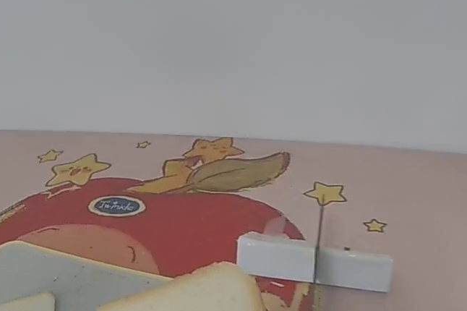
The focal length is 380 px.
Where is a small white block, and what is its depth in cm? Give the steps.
Pixel: (266, 256)
Opposite edges: (237, 252), (314, 261)
Span in pixels = √((314 − 237)² + (261 − 252)²) = 78 px
Real span ≈ 5.8 cm
Depth = focal length × real span / span in pixels = 380 × 5.8 / 78 = 28.3 cm
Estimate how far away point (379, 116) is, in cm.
43.2
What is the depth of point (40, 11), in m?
0.468
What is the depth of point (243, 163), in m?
0.439
